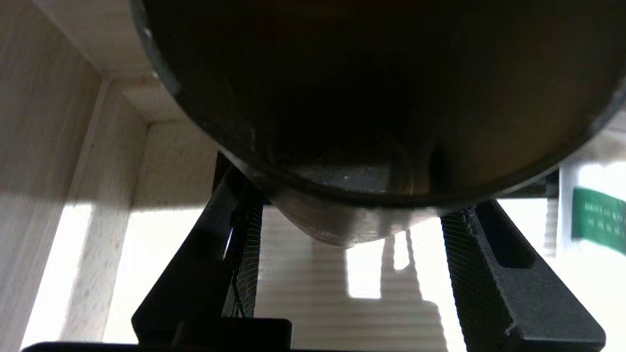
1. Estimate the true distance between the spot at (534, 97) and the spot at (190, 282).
7.5 centimetres
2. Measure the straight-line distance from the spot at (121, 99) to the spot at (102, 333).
15.8 centimetres
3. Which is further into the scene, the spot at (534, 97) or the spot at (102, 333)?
The spot at (102, 333)
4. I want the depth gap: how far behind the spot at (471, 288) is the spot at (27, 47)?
11.8 centimetres
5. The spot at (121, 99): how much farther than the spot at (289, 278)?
6.2 centimetres
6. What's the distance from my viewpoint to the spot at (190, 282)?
6.7 centimetres
